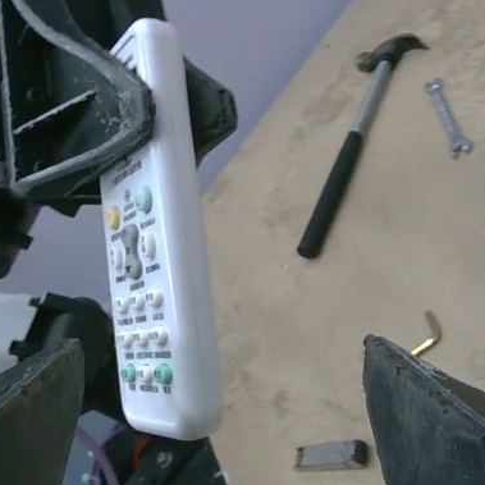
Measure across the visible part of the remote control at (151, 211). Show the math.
Real size ≈ 12.6 cm
Opposite edges: (130, 26), (177, 439)
Size in the image = √((177 - 130)² + (439 - 26)²) = 416 px
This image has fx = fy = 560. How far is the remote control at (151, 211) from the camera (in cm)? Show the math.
Depth = focal length · real size / size in the image = 560 · 12.6 / 416 = 17.0 cm
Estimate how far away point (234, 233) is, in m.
0.62
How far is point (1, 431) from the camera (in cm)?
9.3
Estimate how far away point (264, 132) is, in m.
0.70
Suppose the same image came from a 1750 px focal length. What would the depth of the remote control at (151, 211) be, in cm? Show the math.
Depth = focal length · real size / size in the image = 1750 · 12.6 / 416 = 53.0 cm
